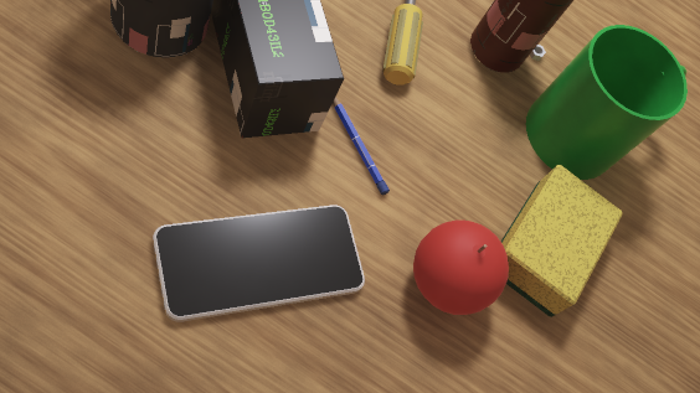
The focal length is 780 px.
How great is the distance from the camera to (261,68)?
0.538 metres

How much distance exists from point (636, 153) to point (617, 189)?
0.159 ft

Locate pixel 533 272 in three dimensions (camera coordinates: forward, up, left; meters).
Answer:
(0.577, -0.057, -0.137)

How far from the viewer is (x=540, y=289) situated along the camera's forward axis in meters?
0.585

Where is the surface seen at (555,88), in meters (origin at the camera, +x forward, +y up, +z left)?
(0.642, 0.089, -0.170)

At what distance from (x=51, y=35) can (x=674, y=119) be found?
55.5 cm

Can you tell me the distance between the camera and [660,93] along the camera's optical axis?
2.099ft

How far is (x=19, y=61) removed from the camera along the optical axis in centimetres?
57.3

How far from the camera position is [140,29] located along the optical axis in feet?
1.886

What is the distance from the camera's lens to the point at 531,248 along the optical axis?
58.5 centimetres

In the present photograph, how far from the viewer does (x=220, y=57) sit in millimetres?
623

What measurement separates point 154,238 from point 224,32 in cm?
17.4

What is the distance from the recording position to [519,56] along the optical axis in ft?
2.215

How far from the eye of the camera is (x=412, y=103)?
0.658 meters

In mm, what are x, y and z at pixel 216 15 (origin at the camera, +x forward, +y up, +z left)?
(622, 143, 105)
